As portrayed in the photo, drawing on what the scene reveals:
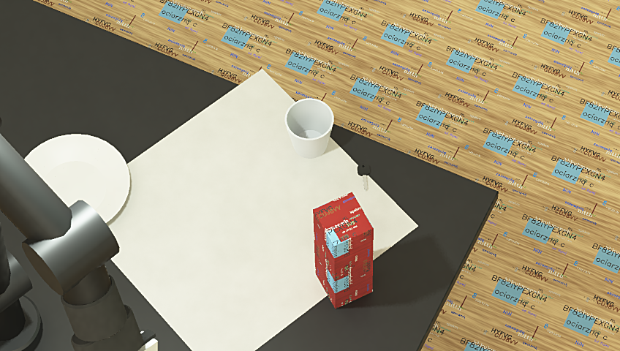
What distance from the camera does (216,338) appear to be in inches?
120.21

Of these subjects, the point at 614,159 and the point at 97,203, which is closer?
the point at 97,203

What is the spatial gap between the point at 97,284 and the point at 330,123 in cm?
79.5

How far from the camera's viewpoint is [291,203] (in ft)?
10.411

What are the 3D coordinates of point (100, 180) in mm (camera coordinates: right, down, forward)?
(-350, 8, 3198)

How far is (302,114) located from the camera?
3.204 meters

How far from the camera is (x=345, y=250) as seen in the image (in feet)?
9.570

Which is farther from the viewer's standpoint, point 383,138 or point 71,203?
point 383,138

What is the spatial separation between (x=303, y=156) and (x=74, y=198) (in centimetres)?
38.8

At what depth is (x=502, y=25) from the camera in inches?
162.51

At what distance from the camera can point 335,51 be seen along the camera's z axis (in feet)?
13.461

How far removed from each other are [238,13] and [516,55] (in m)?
0.608

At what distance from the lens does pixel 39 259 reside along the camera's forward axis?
2442 millimetres

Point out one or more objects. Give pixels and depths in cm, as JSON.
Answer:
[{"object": "cup", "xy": [309, 126], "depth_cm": 323.2}]

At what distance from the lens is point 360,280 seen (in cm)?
303.1

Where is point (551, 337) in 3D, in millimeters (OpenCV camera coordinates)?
(475, 318, 3758)

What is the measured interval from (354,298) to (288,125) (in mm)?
316

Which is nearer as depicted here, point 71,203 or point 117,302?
point 117,302
